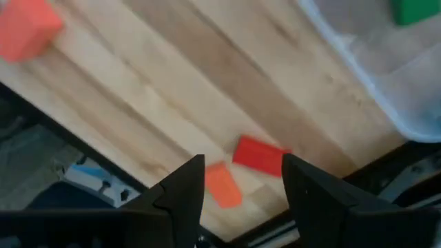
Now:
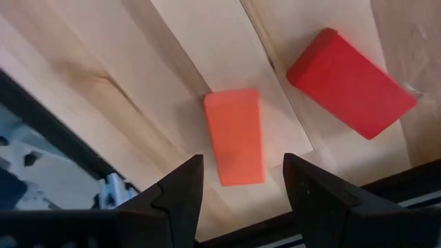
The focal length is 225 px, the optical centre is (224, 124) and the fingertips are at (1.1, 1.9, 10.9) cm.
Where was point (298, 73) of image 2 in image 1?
[236, 155]
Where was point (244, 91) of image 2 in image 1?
[218, 164]
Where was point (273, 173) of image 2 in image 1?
[249, 198]
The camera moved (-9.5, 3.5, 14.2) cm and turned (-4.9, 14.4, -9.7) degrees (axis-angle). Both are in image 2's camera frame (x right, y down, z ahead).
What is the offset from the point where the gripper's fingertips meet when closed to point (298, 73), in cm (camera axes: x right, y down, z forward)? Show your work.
In image 1: (236, 155)
Lens distortion: small
With the camera's turn undone = (236, 155) rotated by (4.9, -14.4, 9.7) degrees = (175, 133)
Disparity in x = 175 - 298 = -123 px
Pixels from centre = 175 - 224 = -49 px
Depth = (focal length * move right - pixels from centre * move ahead) / disparity = (225 * (-9.5) - (-49) * 14.2) / (-123) = (-2137.5 - (-695.8)) / (-123) = -1441.7 / (-123) = 11.7 cm
Right of the camera = (x - centre x) * depth / focal length = (298 - 224) * 11.7 / 225 = 3.8 cm
Down from the camera = (y - centre y) * depth / focal length = (73 - 124) * 11.7 / 225 = -2.7 cm
Offset = (right, down, depth) - fingertips = (3.8, -2.7, 11.7) - (1.1, 1.9, 10.9) = (2.7, -4.6, 0.8) cm
Would closing now pinch that exact spot? no
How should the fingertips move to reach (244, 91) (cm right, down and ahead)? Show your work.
In image 1: (218, 164)
Lens distortion: small
With the camera's turn undone = (218, 164) rotated by (4.9, -14.4, 9.7) degrees = (155, 139)
Disparity in x = 155 - 244 = -89 px
Pixels from centre = 155 - 224 = -69 px
Depth = (focal length * move right - pixels from centre * move ahead) / disparity = (225 * (-9.5) - (-69) * 14.2) / (-89) = (-2137.5 - (-979.8)) / (-89) = -1157.7 / (-89) = 13.0 cm
Right of the camera = (x - centre x) * depth / focal length = (244 - 224) * 13.0 / 225 = 1.2 cm
Down from the camera = (y - centre y) * depth / focal length = (91 - 124) * 13.0 / 225 = -1.9 cm
Offset = (right, down, depth) - fingertips = (1.2, -1.9, 13.0) - (1.1, 1.9, 10.9) = (0.1, -3.8, 2.1) cm
Would closing now pinch that exact spot? no
